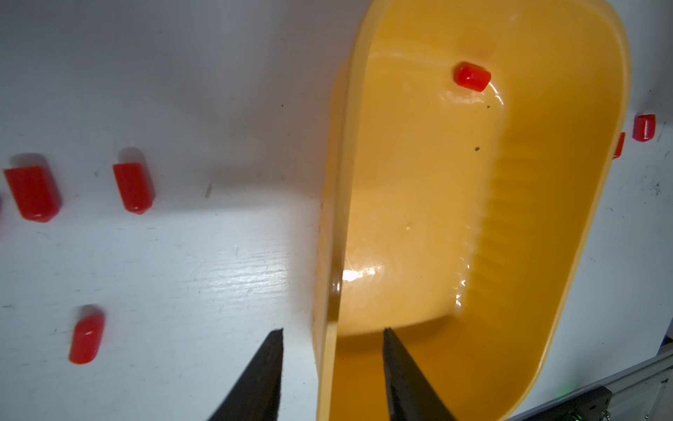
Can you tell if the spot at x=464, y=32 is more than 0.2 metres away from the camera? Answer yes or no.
no
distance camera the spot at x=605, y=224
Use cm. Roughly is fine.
Maybe 26 centimetres.
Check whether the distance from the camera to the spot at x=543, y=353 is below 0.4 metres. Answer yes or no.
yes
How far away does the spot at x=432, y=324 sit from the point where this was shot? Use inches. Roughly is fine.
About 8 inches from the camera.
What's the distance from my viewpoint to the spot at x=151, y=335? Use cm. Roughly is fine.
It's roughly 14 centimetres from the lens.
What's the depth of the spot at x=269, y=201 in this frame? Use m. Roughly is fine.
About 0.15 metres from the camera.
